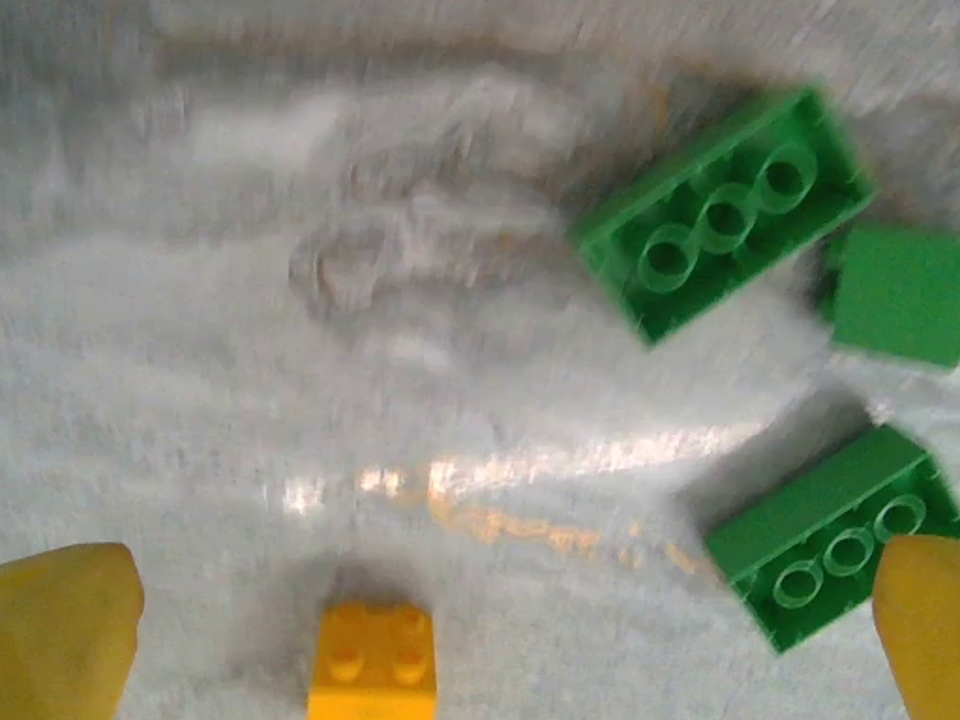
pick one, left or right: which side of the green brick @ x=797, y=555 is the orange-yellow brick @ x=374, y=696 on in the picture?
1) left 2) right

1) left

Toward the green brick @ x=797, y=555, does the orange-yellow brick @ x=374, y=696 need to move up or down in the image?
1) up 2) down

1) up

